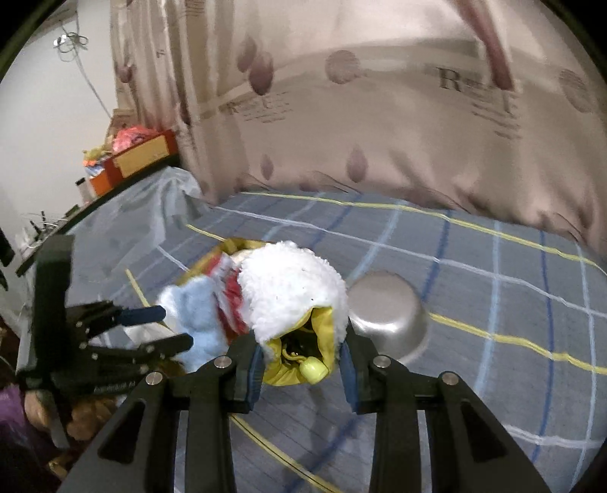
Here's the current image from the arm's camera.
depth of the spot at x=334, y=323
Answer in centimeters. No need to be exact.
Approx. 9 centimeters
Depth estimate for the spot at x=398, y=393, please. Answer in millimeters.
Approx. 58 millimeters
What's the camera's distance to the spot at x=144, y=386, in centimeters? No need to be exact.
Approx. 6 centimeters
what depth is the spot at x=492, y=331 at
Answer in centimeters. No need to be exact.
Approx. 20 centimeters
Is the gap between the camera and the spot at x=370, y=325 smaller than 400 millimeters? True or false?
True
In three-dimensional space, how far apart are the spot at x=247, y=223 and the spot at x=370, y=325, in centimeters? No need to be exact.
Approx. 40 centimeters
